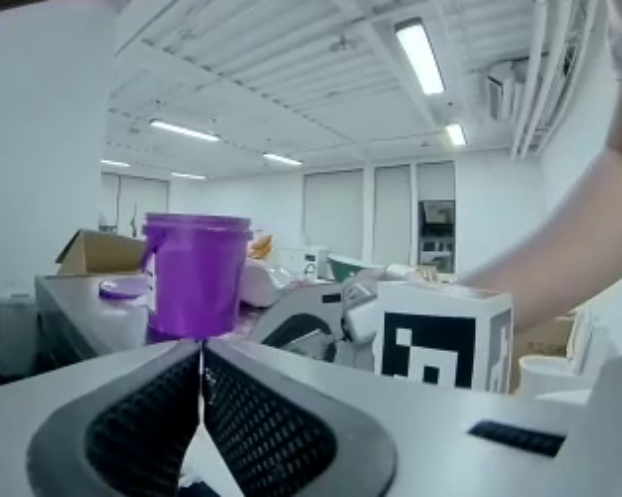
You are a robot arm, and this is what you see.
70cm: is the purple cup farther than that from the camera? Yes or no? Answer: no
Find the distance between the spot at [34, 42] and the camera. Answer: It's about 79.7cm away.
